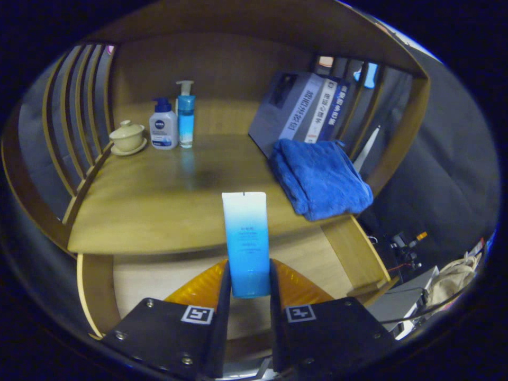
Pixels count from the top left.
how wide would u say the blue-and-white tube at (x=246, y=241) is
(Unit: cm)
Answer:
3.2 cm
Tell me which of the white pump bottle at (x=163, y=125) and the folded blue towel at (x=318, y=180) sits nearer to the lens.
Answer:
The folded blue towel
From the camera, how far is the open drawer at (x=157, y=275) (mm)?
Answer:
259 mm
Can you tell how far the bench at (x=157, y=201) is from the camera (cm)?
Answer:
24.0 cm
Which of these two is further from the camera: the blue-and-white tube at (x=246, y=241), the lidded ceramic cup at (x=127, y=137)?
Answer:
The lidded ceramic cup
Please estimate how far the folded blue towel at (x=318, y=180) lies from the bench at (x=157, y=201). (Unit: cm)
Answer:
25.6 cm
